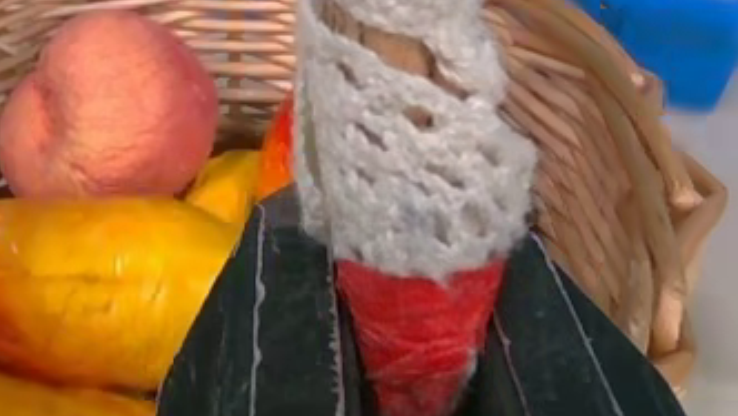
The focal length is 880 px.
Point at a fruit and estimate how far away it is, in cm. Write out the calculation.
Location: (110, 116)
Endpoints: (7, 104), (216, 104)
Size in pixels = 216 - 7 = 209 px
Actual size ≈ 5.8 cm
Distance from the camera = focal length * actual size / size in pixels = 880 * 5.8 / 209 = 24.4 cm
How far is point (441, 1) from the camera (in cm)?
6.3
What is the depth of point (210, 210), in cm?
24.2
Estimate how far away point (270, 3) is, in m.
0.28
